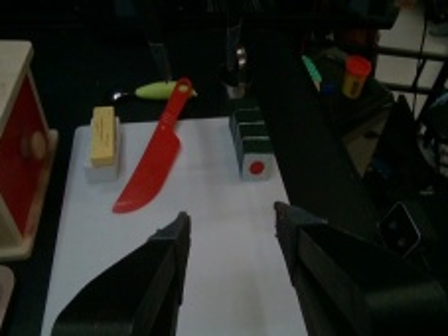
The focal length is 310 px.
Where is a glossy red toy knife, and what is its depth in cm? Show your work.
Pixel: (154, 167)
Opposite edges: (149, 145), (174, 157)
Span in pixels = √((174 − 149)² + (157 − 145)²) = 28 px
Physical span ≈ 3.6 cm
Depth = focal length × physical span ÷ span in pixels = 310 × 3.6 ÷ 28 = 39.9 cm
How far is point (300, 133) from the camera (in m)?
0.48
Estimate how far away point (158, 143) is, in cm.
42.6
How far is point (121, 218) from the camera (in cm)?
36.9
